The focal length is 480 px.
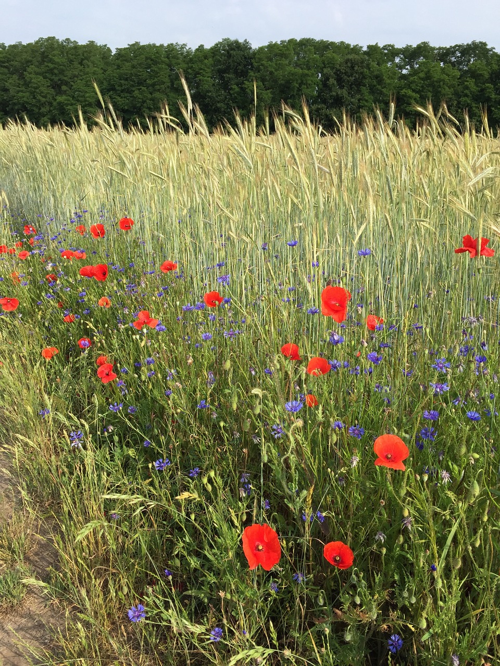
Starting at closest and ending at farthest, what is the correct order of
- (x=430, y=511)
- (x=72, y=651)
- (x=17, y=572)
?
(x=430, y=511), (x=72, y=651), (x=17, y=572)

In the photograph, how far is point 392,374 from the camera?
5.15 ft

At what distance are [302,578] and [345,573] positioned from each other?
19 cm

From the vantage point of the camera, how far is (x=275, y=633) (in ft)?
3.65

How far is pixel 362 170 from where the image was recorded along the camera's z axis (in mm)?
2910

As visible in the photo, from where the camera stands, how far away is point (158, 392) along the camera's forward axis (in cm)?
184

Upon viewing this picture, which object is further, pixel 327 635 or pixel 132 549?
pixel 132 549

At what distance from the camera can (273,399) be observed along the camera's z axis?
1520 millimetres

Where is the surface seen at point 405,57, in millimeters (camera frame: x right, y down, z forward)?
(9538, -16863, 29062)

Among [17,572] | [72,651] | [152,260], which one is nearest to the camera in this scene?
[72,651]

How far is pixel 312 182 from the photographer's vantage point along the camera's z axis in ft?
9.01

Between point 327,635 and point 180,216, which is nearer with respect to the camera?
point 327,635

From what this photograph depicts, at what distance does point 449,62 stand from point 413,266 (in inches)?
1309

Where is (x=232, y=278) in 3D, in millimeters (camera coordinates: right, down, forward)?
(-103, -316, 2736)

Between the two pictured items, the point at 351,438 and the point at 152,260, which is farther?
the point at 152,260

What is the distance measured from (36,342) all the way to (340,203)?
1.89 m

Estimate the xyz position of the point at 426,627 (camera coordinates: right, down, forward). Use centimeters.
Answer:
(38, 63, 102)

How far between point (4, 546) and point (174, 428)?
683 millimetres

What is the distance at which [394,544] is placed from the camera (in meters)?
1.16

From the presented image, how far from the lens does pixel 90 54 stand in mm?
31984

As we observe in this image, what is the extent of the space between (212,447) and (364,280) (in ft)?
4.39

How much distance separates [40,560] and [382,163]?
2.61 metres

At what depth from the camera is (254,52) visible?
25828mm
